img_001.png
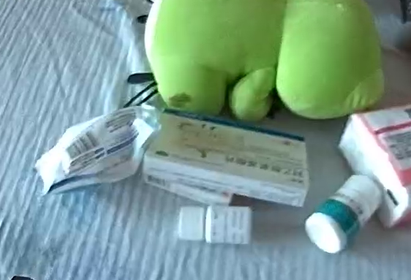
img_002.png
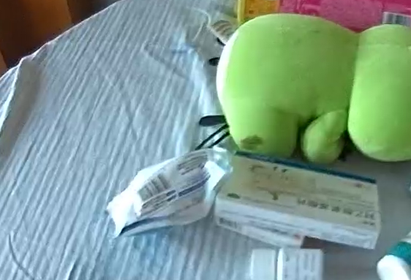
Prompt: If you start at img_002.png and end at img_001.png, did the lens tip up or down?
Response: down

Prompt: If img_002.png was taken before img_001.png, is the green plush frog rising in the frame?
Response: yes

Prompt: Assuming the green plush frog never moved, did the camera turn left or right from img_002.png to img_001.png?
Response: right

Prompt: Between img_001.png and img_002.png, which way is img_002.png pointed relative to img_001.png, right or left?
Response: left

